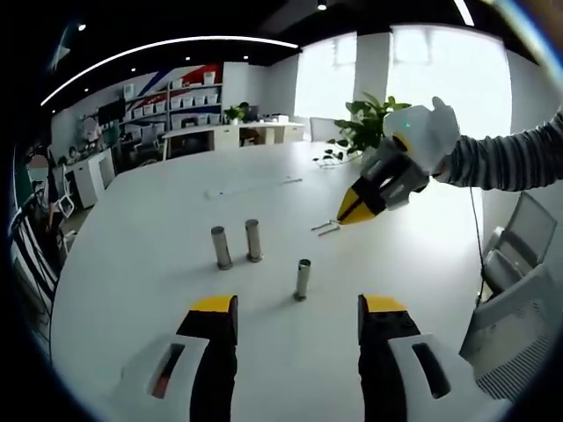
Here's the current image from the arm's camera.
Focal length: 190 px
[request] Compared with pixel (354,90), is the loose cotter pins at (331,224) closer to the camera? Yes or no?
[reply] yes
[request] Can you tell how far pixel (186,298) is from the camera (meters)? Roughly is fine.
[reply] 0.20 m
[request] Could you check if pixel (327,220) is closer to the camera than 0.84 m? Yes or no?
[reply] yes
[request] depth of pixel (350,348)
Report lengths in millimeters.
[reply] 162 mm
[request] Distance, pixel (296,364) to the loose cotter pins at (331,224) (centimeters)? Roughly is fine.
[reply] 28 cm
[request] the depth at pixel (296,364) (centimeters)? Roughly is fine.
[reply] 15 cm
